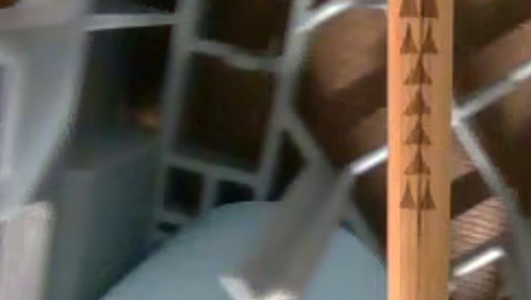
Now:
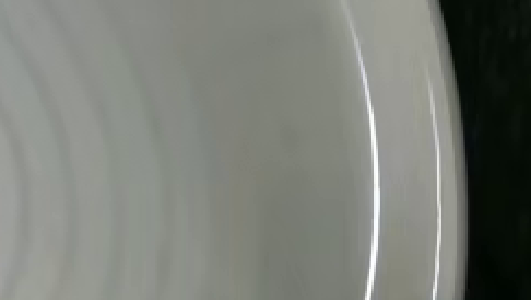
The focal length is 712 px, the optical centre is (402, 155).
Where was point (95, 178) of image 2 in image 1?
out of view
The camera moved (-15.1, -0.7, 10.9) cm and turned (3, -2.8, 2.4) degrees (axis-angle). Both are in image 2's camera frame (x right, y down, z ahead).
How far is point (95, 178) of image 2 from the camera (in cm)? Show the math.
Same point in image 1: out of view, so can't triangulate
Depth ≈ 10.6 cm
